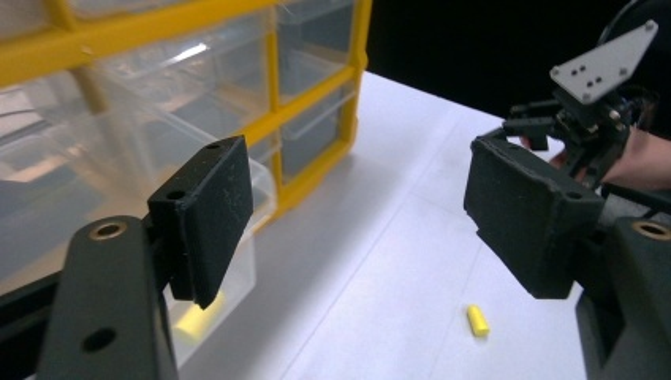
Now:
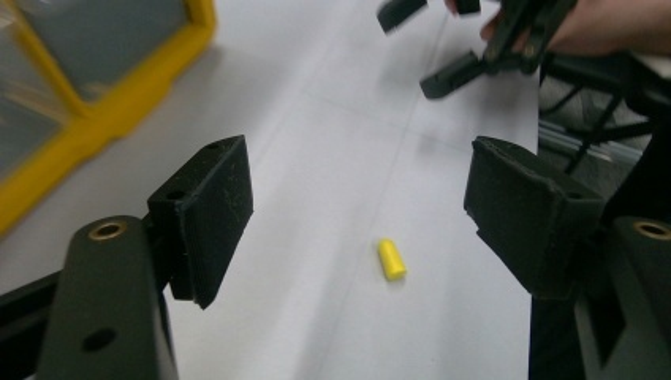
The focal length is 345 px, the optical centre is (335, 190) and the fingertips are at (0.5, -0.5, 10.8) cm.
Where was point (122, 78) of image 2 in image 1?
[299, 172]
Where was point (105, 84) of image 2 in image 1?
[292, 176]
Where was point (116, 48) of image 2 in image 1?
[302, 154]
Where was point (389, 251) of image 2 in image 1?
[476, 313]
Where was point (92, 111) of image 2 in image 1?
[283, 191]
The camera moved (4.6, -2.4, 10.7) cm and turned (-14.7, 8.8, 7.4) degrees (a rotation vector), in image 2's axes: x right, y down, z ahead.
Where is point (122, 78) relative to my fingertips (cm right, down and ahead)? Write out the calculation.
Same point in image 1: (299, 172)
Lens distortion: small
Without the rotation = (299, 172) rotated by (14.7, -8.8, -7.4) degrees = (233, 87)
Parallax in x = 233 - 122 = 111 px
Pixels from centre = 233 - 335 = -102 px
Depth = (focal length * move right - pixels from centre * move ahead) / parallax = (345 * 4.6 - (-102) * 10.7) / 111 = (1587 - (-1091.4)) / 111 = 2678.4 / 111 = 24.1 cm
Right of the camera ≈ -15.1 cm
Down from the camera ≈ -7.9 cm
Offset = (right, down, depth) - fingertips = (-15.1, -7.9, 24.1) - (0.5, -0.5, 10.8) = (-15.6, -7.4, 13.3) cm
Between the fingers? no
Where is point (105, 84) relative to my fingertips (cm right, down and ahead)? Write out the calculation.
Same point in image 1: (292, 176)
Lens distortion: small
Without the rotation = (292, 176) rotated by (14.7, -8.8, -7.4) degrees = (226, 92)
Parallax in x = 226 - 105 = 121 px
Pixels from centre = 226 - 335 = -109 px
Depth = (focal length * move right - pixels from centre * move ahead) / parallax = (345 * 4.6 - (-109) * 10.7) / 121 = (1587 - (-1166.3)) / 121 = 2753.3 / 121 = 22.8 cm
Right of the camera ≈ -15.4 cm
Down from the camera ≈ -7.1 cm
Offset = (right, down, depth) - fingertips = (-15.4, -7.1, 22.8) - (0.5, -0.5, 10.8) = (-15.9, -6.6, 12.0) cm
Between the fingers? no
